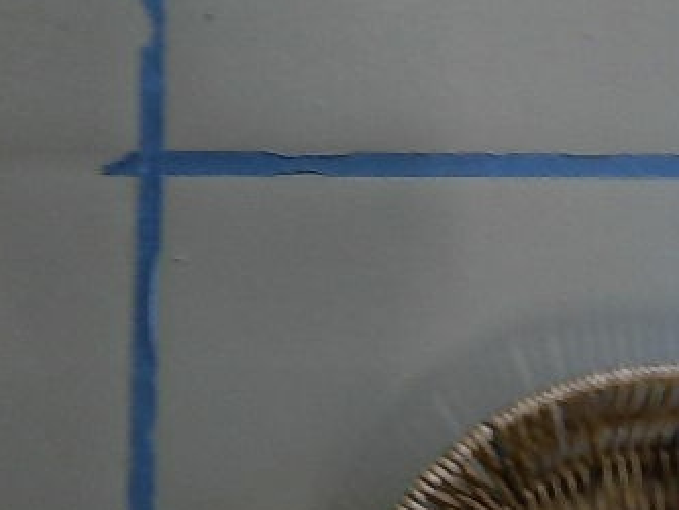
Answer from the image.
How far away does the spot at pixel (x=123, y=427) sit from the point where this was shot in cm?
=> 35.7
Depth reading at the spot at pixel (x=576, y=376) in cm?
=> 36.3
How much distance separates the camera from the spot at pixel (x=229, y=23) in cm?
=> 37.5
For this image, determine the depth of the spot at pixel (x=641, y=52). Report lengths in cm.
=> 37.9
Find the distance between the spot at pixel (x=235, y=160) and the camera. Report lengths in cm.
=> 37.0
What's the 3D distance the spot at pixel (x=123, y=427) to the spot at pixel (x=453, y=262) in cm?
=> 14.0
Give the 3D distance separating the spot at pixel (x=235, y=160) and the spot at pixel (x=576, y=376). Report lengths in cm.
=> 15.7
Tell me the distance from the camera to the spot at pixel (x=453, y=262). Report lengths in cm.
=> 36.7
